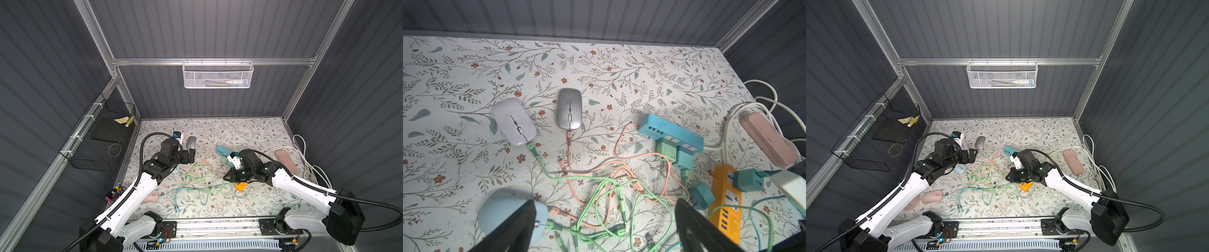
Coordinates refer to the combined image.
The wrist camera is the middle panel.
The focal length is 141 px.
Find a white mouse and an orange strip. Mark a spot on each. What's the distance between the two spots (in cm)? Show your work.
White mouse: at (514, 125), depth ≈ 28.7 cm
Orange strip: at (725, 196), depth ≈ 32.1 cm
Offset in the image plane ≈ 48.2 cm
Depth offset = 32.1 − 28.7 = 3.4 cm
Distance = √(offset in the image plane² + depth offset²) = √(48.2² + 3.4²) = 48.3 cm
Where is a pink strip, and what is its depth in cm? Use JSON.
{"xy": [769, 137], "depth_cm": 43.4}
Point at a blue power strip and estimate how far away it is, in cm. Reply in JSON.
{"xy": [671, 133], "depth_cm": 33.2}
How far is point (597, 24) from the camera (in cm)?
47.5
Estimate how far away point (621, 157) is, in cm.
32.1
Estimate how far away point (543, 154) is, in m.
0.300
